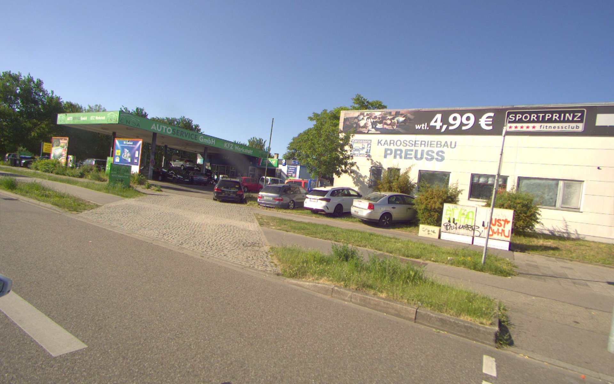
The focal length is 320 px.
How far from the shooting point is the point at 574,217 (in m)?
14.5

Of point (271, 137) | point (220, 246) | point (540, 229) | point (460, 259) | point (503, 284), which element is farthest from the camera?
point (271, 137)

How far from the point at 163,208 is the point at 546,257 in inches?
591

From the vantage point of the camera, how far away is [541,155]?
1518 cm

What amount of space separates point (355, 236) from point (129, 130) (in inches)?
1174

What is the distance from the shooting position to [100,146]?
53560mm

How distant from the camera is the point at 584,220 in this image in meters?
14.3

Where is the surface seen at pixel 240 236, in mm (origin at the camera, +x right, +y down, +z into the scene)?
(-1989, 1011, 9166)

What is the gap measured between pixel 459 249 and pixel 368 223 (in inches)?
198

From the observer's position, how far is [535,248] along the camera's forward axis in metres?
11.7

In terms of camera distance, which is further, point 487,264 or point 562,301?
point 487,264

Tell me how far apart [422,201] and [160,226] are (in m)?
10.5

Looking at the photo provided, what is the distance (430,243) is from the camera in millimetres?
11392

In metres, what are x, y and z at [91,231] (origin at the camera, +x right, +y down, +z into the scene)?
(-5.57, 0.77, 8.12)

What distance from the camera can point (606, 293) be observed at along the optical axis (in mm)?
7042

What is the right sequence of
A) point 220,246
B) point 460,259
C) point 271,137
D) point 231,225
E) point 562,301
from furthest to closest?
point 271,137, point 231,225, point 460,259, point 220,246, point 562,301

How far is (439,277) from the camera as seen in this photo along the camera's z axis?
6942 millimetres

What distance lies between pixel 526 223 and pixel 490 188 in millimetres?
3614

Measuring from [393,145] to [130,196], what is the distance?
49.8 feet

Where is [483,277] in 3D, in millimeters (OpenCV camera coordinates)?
(4057, 1710, 7314)

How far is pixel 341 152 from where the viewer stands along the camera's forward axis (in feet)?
61.6

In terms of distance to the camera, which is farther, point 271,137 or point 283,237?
point 271,137

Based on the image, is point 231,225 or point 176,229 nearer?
point 176,229
